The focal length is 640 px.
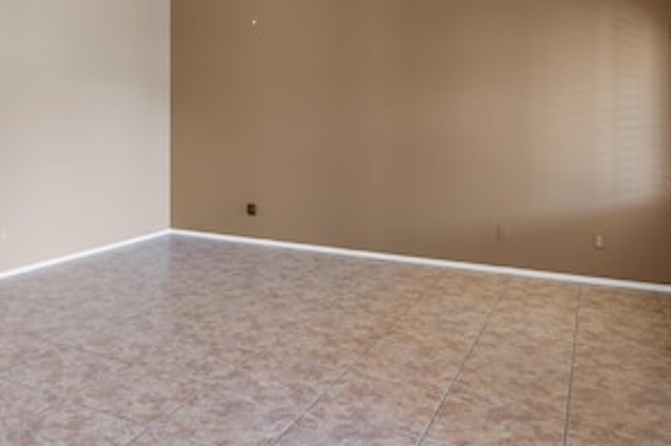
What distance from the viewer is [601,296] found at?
19.3ft

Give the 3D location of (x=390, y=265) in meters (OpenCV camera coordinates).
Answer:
(0.47, 0.37, 6.58)

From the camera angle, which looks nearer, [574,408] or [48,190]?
[574,408]

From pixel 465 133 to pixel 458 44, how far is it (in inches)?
33.6

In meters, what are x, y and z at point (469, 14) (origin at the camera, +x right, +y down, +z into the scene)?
(1.24, -2.00, 6.20)

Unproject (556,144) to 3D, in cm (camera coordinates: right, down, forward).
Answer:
(192, -76, 620)

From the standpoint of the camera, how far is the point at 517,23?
20.0ft

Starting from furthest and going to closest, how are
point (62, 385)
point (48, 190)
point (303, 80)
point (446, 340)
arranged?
point (303, 80) > point (48, 190) > point (446, 340) > point (62, 385)

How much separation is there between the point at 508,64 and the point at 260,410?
422 centimetres

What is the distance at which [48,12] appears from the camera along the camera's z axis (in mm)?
5377

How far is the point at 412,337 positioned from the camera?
4.58 meters

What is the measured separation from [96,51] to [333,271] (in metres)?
3.23

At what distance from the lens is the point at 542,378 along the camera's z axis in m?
4.06

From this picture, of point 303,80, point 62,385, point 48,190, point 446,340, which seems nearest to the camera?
point 62,385

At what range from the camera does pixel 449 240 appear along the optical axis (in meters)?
6.62

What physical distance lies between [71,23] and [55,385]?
3.78m

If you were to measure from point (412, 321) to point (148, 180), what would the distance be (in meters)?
3.64

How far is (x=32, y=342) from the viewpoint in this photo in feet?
12.9

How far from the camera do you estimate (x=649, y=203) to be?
611cm

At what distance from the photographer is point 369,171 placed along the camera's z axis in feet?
22.2

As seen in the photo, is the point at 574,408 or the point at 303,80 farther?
the point at 303,80

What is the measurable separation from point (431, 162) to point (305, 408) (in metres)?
3.66
